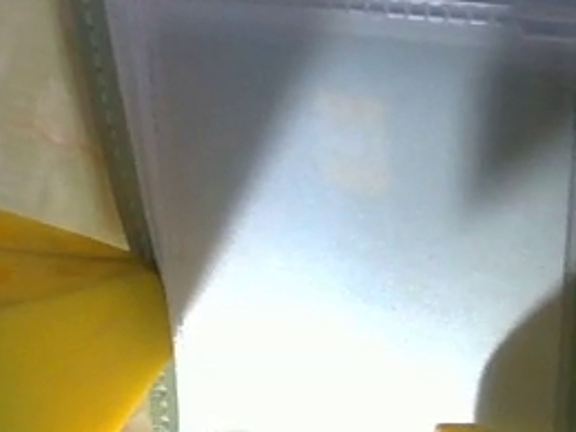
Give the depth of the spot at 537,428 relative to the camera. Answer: Estimated at 0.096 meters.
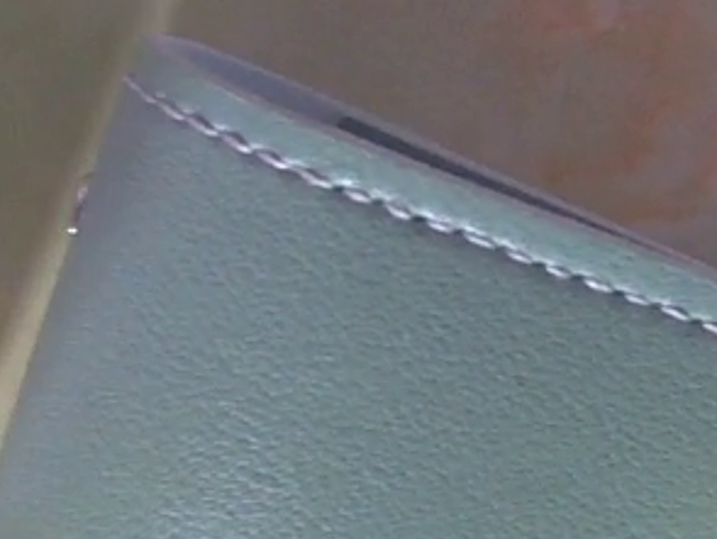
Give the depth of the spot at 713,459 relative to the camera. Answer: Estimated at 0.067 meters.
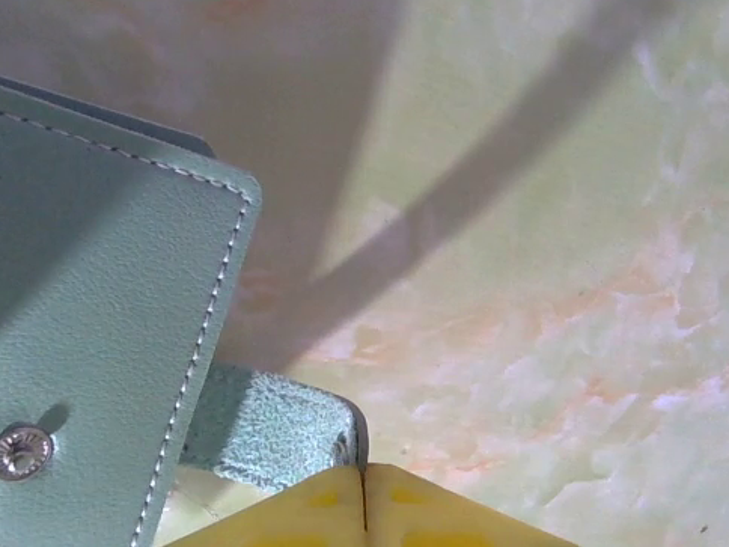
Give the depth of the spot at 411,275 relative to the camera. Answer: Estimated at 0.138 meters.
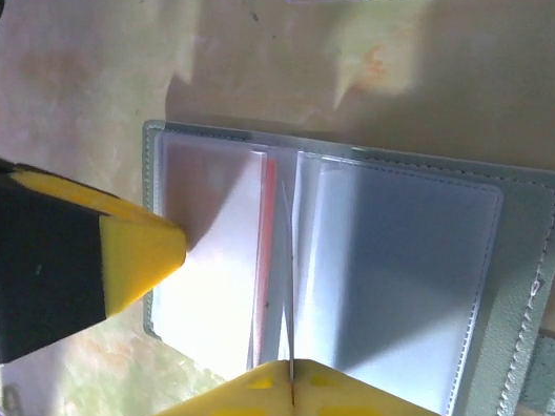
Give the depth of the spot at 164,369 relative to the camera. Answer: Estimated at 0.211 meters.
